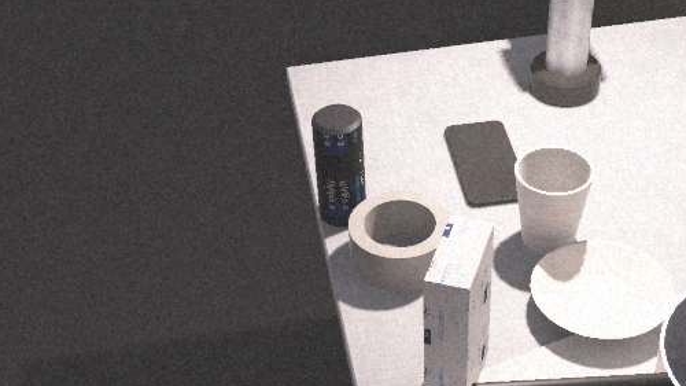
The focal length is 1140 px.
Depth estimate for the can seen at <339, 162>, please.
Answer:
1.20 meters or so.
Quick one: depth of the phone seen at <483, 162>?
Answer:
Looks like 1.32 meters.
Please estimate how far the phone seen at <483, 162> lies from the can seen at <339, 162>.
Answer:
Looks like 0.21 meters.
